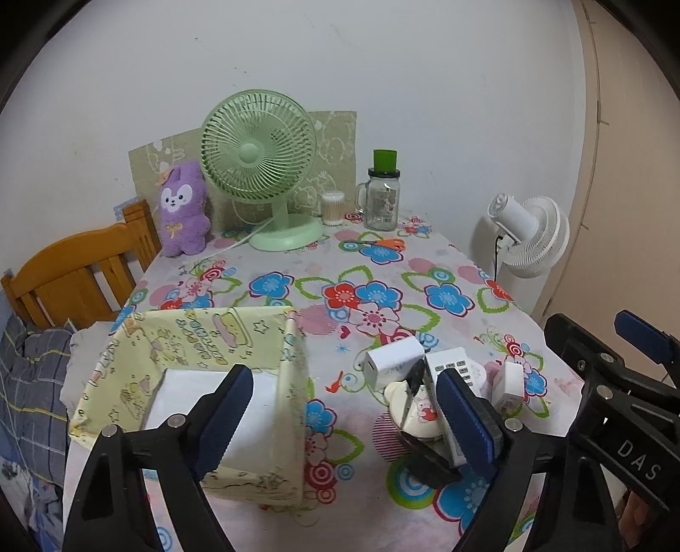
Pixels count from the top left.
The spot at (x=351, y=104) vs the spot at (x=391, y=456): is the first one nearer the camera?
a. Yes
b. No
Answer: b. No
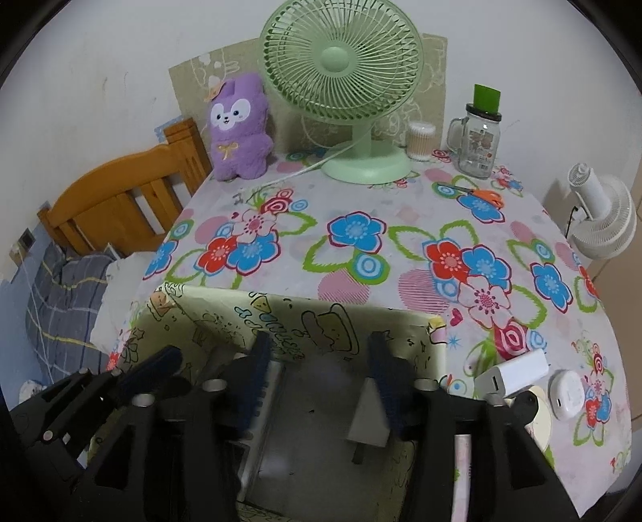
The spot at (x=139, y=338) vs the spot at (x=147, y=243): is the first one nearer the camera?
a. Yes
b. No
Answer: a. Yes
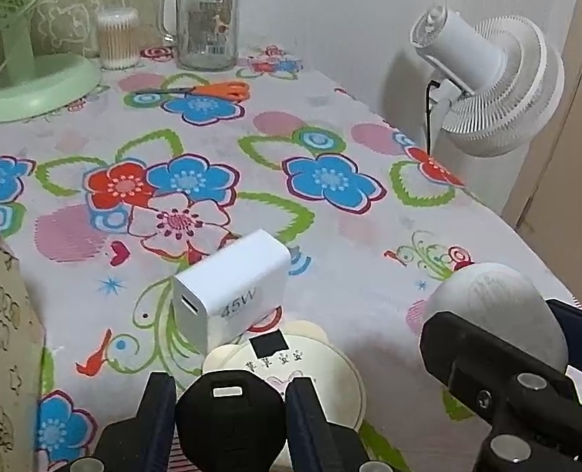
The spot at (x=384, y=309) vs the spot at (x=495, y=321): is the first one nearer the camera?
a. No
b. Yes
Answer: a. No
